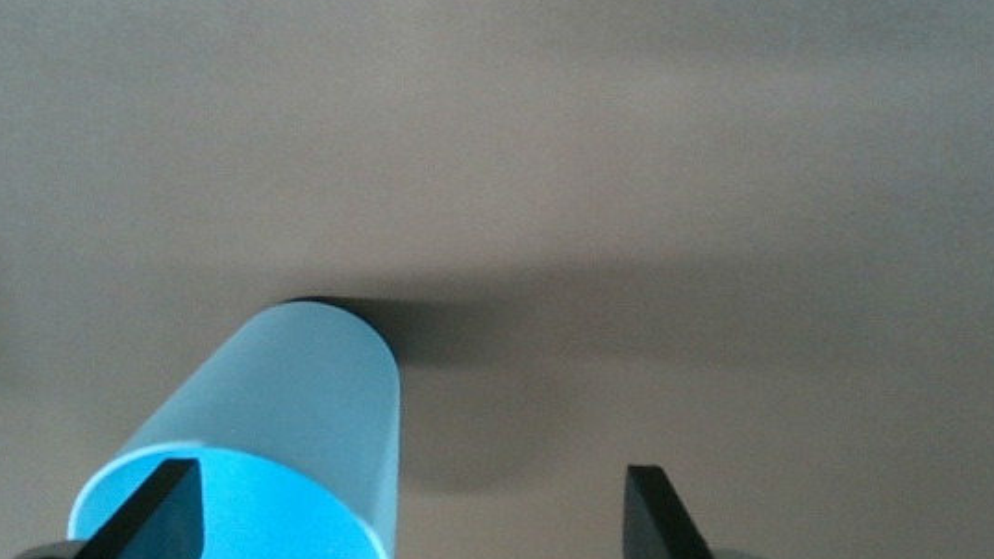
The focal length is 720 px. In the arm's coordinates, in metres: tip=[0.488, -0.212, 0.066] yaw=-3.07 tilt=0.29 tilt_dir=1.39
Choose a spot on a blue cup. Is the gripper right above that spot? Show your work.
Blue cup: pixel (260, 504)
Going straight down, the gripper lands at: (443, 340)
Gap right in the picture ~ -0.054 m
Gap up in the picture ~ -0.038 m
Picture right, in the arm's axes = (cos(yaw), sin(yaw)) = (cos(-3.07), sin(-3.07)) = (-0.997, -0.072)
Picture up, in the arm's axes = (-sin(yaw), cos(yaw)) = (0.072, -0.997)
Move = gap right * picture right + gap up * picture up = -0.054 * (-0.997, -0.072) + (-0.038) * (0.072, -0.997) = (0.051, 0.042) m
Goal = tip + move = (0.488, -0.212) + (0.051, 0.042) = (0.539, -0.170) m
Length of the move = sqrt(0.051**2 + 0.042**2) = 0.066 m
Lined up (within 0.02 m)? 0.066 >= 0.02, so no
